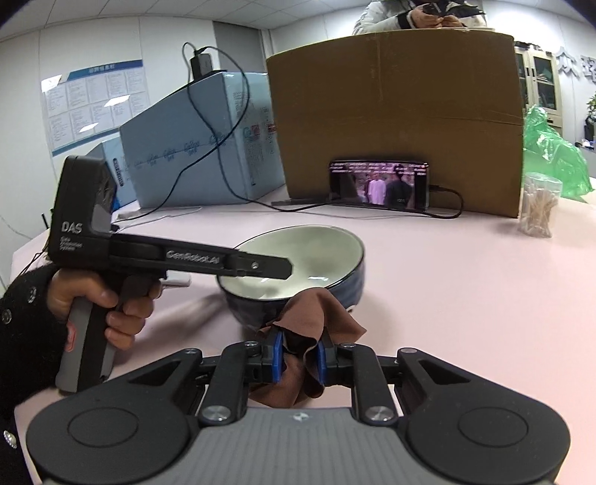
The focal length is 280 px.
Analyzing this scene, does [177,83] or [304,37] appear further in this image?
[304,37]

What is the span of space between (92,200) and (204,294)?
0.530 feet

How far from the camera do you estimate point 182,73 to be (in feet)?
8.049

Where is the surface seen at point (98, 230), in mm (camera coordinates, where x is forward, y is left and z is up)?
(154, 139, 24)

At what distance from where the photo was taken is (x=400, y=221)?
366 millimetres

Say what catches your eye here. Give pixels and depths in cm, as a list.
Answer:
- brown cloth (313, 328): 11.7 cm

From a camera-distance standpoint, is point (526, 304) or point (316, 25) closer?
point (526, 304)

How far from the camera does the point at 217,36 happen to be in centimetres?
269.5

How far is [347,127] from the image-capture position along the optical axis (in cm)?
39.8

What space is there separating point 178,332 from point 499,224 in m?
0.416

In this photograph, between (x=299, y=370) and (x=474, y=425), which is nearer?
(x=474, y=425)

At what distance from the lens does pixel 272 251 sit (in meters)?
0.256

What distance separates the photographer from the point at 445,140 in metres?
0.331

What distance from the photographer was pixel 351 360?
0.092 meters

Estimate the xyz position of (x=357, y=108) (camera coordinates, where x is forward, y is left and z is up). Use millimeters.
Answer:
(374, -87, 239)

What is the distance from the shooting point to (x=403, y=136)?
1.186 ft

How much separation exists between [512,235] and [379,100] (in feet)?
0.880

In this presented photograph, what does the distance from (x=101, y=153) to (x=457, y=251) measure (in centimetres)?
115.2
